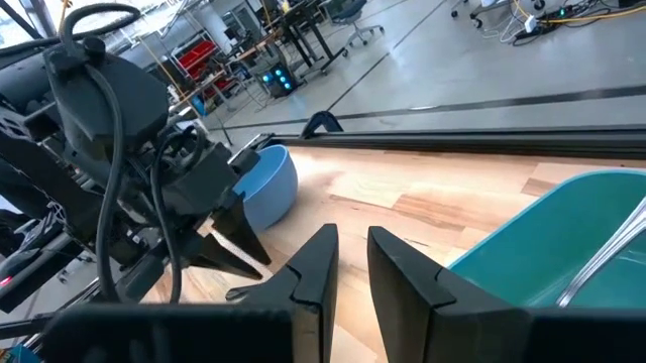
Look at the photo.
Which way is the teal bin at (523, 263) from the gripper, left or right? Right.
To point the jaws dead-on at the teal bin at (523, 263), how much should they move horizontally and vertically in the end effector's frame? 11.1 cm to the right and 6.0 cm down.
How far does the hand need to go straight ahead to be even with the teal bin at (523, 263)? About 7.3 cm.
